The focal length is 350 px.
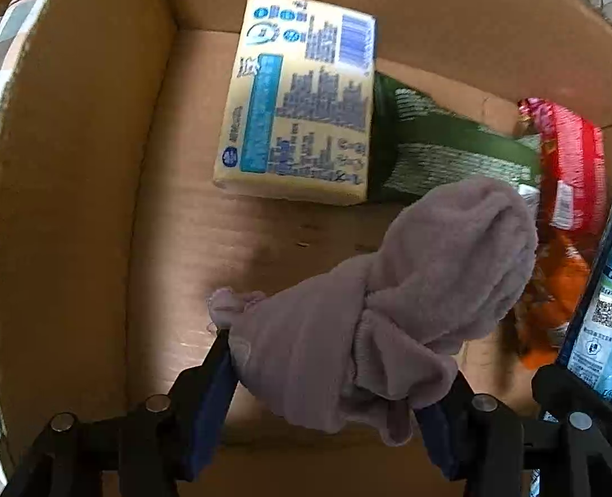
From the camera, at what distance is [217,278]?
0.170 meters

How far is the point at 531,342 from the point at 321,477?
14.7cm

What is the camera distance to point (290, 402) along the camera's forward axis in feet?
0.272

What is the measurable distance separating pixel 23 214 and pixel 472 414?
131mm

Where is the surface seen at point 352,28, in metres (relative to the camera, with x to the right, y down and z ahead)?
(0.020, -0.098, 0.130)

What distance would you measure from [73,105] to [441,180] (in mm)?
156

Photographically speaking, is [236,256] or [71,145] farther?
[236,256]

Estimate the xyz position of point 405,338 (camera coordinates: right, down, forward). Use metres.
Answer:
(0.021, 0.020, 0.071)

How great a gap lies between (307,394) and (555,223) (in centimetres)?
18.5

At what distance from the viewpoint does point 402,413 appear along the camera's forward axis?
0.262ft

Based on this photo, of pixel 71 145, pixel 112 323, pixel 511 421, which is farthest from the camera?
pixel 112 323

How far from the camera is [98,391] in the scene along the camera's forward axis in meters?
0.125

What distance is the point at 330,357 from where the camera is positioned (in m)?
0.077

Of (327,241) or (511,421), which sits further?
(327,241)

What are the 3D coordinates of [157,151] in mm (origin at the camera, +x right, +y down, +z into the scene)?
(-77, -50, 162)

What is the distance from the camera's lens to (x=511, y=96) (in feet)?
0.621

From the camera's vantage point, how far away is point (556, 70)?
14.5cm

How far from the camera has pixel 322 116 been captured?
12.8 cm

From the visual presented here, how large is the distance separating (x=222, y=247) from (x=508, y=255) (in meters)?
0.135

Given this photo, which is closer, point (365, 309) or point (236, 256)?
point (365, 309)

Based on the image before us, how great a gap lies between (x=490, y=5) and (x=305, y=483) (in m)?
0.250

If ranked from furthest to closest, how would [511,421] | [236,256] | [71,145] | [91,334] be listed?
[236,256] → [91,334] → [71,145] → [511,421]

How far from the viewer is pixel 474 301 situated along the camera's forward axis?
0.068 m
